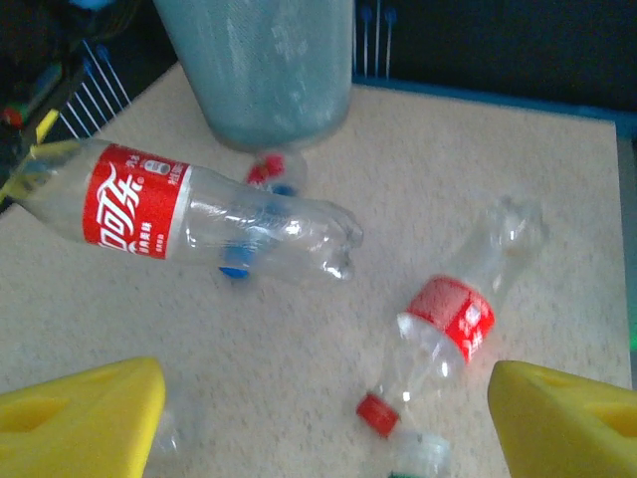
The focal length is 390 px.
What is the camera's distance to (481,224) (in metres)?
0.41

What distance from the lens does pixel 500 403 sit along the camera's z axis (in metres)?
0.09

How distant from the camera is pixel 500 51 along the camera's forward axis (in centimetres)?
53.4

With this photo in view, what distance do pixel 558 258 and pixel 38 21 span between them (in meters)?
0.43

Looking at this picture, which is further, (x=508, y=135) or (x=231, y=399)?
(x=508, y=135)

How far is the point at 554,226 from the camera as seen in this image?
1.337 ft

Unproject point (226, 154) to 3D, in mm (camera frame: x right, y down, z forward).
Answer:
(-126, -114, 530)

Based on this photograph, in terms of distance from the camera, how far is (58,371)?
13.99 inches

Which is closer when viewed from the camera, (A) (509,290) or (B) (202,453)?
(B) (202,453)

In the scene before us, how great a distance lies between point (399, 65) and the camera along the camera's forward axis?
0.60 meters

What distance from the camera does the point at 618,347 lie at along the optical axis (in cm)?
32.4

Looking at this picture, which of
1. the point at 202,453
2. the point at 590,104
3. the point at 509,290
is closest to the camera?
the point at 202,453

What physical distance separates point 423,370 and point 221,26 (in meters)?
0.38

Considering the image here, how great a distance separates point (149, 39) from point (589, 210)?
687mm

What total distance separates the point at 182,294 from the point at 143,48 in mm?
464

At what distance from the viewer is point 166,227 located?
0.695 feet

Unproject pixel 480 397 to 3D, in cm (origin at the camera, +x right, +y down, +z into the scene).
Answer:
(13.0, 12.8, 31.0)

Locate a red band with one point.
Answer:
(443, 324)

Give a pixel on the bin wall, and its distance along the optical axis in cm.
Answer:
(258, 70), 42.9 cm
